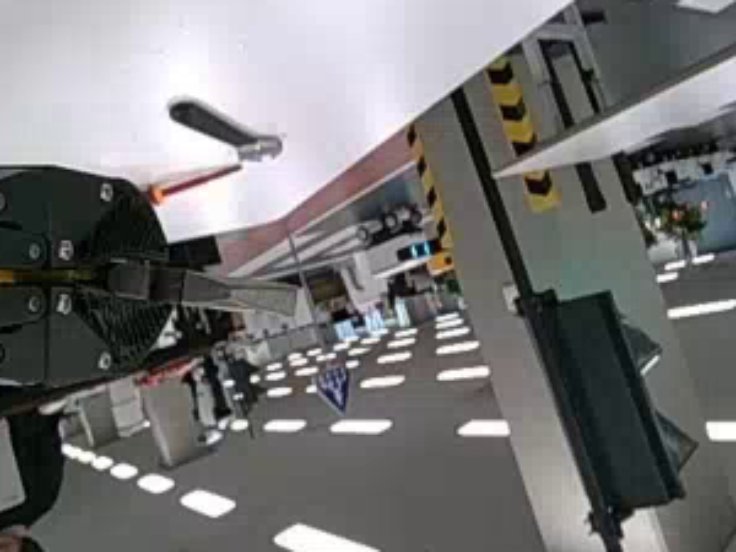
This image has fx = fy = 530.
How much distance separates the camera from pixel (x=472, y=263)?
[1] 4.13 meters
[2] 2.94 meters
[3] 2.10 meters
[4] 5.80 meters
2
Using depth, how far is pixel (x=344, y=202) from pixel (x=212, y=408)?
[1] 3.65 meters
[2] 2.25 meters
2
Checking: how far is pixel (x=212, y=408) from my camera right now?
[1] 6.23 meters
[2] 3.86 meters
2
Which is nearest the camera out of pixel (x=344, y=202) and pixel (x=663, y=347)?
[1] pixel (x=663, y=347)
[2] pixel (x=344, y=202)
1
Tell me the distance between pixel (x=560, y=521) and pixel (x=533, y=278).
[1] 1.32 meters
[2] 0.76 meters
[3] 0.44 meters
1
